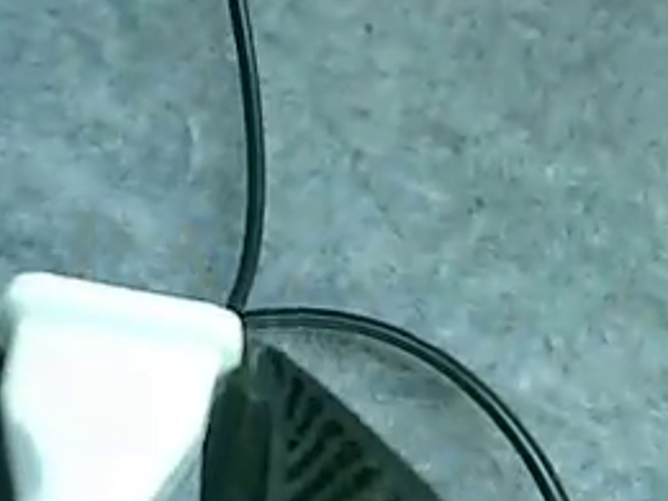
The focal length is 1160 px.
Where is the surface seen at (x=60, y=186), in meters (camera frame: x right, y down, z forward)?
(-0.052, -0.012, 0.216)

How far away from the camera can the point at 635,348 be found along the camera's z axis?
0.237 metres

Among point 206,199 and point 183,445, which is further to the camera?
point 206,199

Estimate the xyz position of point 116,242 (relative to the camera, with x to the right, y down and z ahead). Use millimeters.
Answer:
(-41, -1, 218)

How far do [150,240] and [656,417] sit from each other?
104 mm

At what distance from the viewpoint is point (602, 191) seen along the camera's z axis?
23.7cm

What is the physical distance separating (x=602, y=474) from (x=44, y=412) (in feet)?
0.484

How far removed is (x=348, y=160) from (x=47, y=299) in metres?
0.112

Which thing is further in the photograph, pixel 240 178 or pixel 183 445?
pixel 240 178

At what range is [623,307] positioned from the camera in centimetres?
23.7

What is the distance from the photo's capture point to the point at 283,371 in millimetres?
125

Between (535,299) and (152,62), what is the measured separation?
87 mm

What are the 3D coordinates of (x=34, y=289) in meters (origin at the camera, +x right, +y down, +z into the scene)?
(-0.032, 0.004, 0.123)

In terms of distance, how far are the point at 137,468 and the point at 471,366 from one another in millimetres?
126

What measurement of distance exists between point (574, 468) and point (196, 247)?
8.4 centimetres

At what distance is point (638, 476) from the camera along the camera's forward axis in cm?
23.7

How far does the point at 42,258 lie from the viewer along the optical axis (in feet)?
0.705

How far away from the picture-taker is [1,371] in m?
0.119

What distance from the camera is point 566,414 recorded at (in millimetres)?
234

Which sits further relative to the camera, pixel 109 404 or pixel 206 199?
pixel 206 199

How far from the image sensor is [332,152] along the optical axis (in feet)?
0.742
